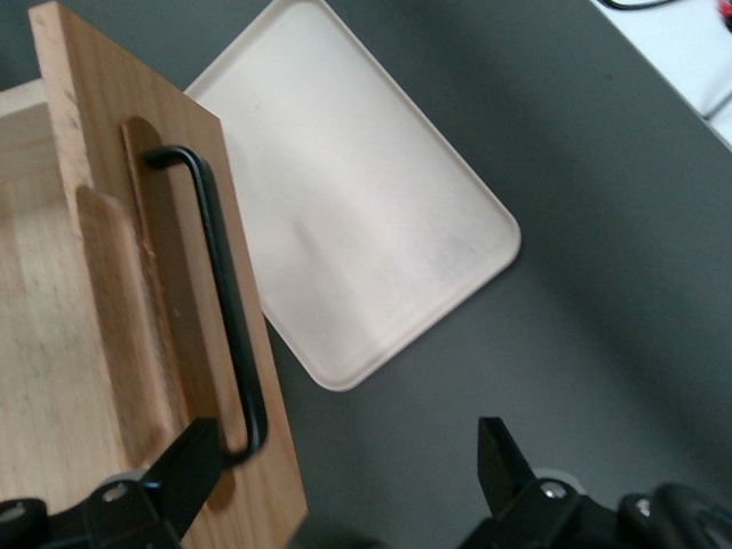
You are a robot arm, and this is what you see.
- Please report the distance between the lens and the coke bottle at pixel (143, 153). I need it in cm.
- I can't spot any coke bottle.
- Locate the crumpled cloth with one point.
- I can't answer that: there isn't a crumpled cloth in the photo.
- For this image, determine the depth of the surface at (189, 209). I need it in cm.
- 19.7 centimeters
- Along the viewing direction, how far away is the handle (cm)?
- 18.7 centimeters
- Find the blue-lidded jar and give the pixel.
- I don't see the blue-lidded jar anywhere in the frame.
